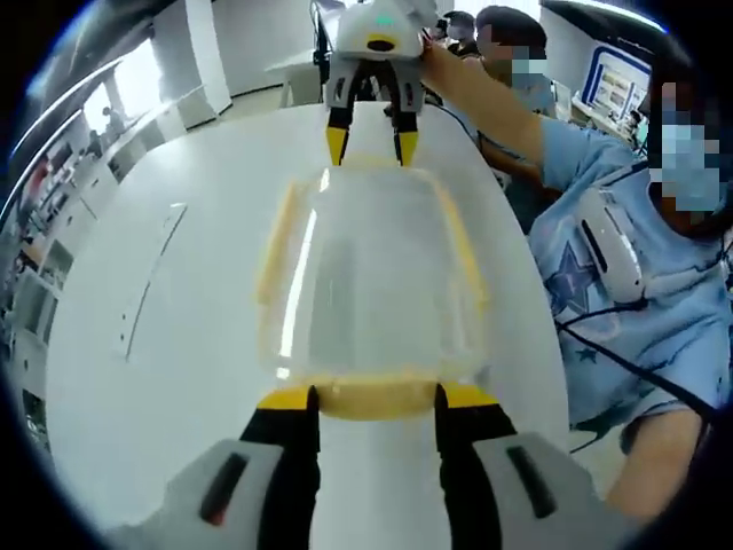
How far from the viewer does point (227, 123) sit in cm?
57.4

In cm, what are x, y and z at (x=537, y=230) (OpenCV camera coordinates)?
(26.1, -6.9, 31.4)

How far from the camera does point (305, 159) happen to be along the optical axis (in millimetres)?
390

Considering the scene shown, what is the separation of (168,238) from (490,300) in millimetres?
488

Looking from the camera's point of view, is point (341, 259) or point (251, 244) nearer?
point (341, 259)

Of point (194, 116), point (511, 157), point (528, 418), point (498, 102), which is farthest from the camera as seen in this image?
point (194, 116)

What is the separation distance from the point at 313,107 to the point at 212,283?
58.7 centimetres

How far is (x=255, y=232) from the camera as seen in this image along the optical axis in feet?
0.97

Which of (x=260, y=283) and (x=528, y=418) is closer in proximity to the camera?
(x=528, y=418)

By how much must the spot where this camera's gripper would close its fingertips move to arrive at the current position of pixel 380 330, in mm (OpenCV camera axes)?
(9, -3, 77)

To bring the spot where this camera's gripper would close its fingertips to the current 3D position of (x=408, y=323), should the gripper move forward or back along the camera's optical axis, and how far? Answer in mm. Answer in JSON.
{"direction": "forward", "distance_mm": 79}

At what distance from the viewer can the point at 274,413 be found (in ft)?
0.26

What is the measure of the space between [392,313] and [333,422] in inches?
4.37

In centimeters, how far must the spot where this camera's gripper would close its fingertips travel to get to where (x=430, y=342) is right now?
8.9

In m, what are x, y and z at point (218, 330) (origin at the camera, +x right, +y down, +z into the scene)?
(-0.171, 0.062, 0.222)

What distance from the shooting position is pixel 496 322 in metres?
0.23

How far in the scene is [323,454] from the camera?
16.2cm

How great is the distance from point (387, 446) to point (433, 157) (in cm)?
43.5

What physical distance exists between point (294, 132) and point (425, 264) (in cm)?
45.3

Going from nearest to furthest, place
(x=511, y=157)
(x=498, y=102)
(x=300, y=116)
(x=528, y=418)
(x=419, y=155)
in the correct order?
(x=528, y=418) → (x=498, y=102) → (x=419, y=155) → (x=300, y=116) → (x=511, y=157)

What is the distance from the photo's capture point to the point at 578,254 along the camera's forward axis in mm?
242

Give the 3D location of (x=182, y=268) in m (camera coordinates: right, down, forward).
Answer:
(-0.271, -0.008, 0.266)

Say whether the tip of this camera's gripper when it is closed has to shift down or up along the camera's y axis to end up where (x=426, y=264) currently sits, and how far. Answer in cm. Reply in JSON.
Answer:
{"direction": "up", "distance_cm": 6.0}

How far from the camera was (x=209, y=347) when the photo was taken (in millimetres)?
211

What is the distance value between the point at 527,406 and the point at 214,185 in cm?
58.0

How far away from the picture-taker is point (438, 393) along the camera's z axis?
101 mm

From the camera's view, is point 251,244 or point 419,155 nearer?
point 251,244
